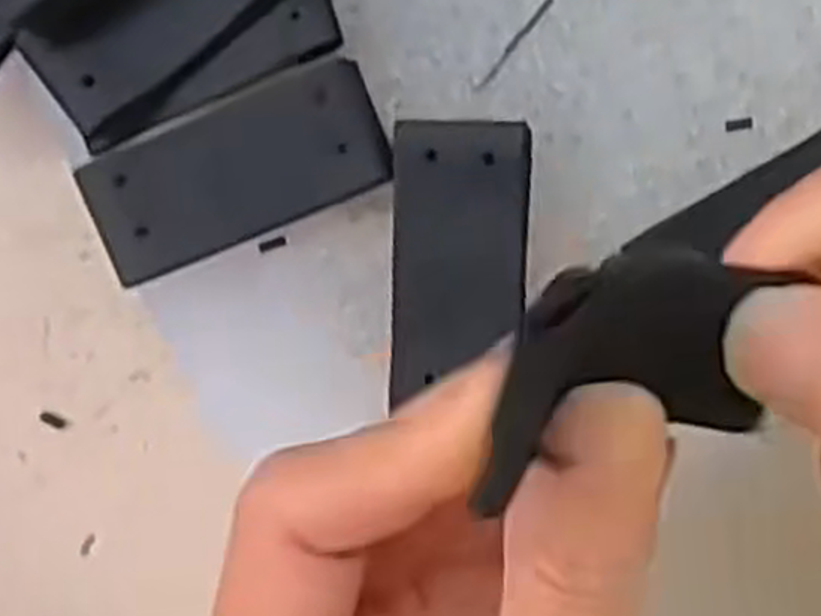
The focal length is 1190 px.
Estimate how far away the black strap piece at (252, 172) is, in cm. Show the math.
Edges: (97, 232), (376, 112)
Actual span ≈ 6.3 cm
Span in the image = sqrt((376 - 97)^2 + (232 - 112)^2) = 304 px
Distance from the camera = focal length * actual span / span in the image = 1190 * 6.3 / 304 = 24.7 cm
